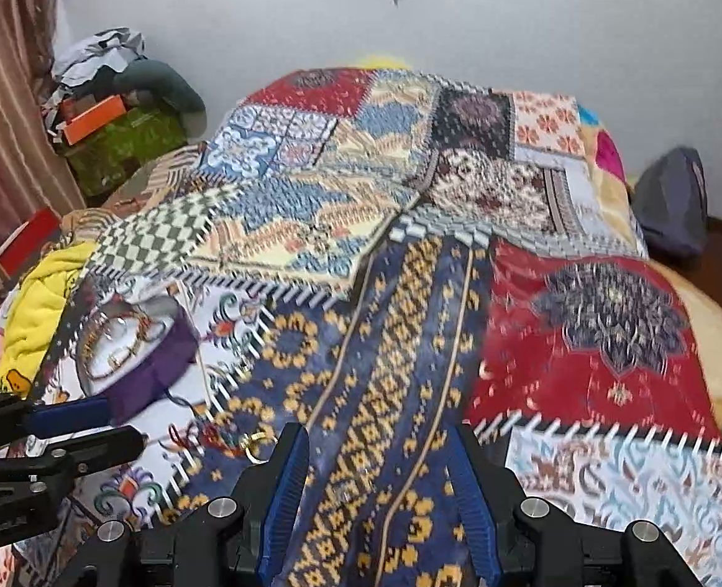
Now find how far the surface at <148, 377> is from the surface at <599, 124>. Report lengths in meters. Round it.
About 0.79 m

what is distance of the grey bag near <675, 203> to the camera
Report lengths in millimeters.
About 963 mm

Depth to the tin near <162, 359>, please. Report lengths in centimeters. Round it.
About 23 cm

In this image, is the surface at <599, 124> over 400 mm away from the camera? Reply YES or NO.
YES

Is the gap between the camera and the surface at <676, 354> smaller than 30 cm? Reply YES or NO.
YES

